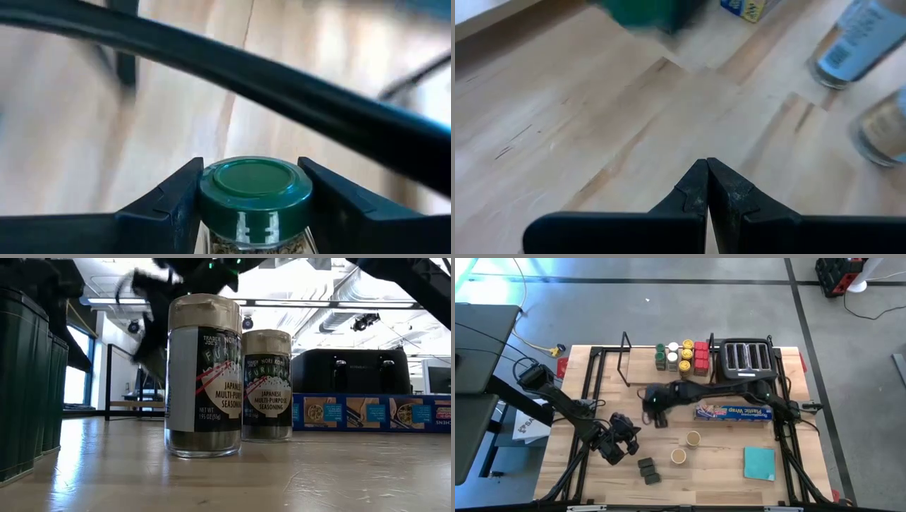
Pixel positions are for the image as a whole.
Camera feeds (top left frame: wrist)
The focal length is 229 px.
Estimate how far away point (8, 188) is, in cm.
17.5
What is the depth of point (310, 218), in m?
0.080
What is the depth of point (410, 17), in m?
0.302
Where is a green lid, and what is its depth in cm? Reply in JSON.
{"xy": [212, 201], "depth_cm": 7.5}
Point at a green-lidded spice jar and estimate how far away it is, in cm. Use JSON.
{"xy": [255, 201], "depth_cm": 7.4}
